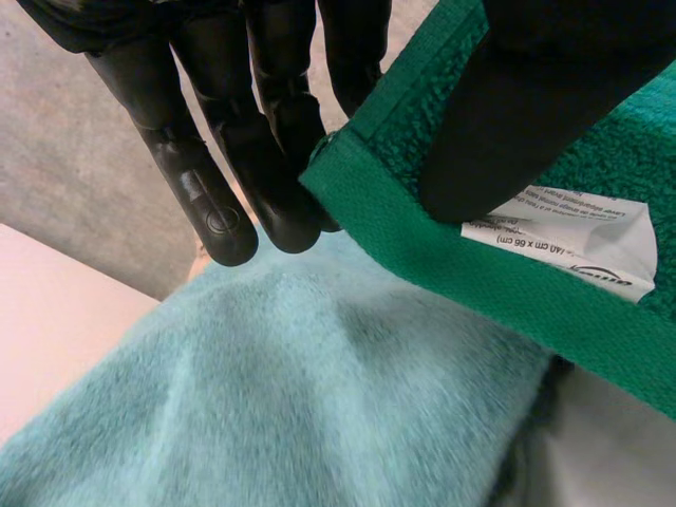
(1) For the log: distance between the spot at [635, 482] and the spot at [17, 275]?
1) 926 mm 2) 618 mm
Solution: 2
(2) Who's farther from the camera here, the spot at [356, 470] or the spot at [17, 275]?
1) the spot at [17, 275] 2) the spot at [356, 470]
Solution: 1
(3) depth of the spot at [110, 446] relative to the spot at [256, 457], how much more
Solution: 22 mm
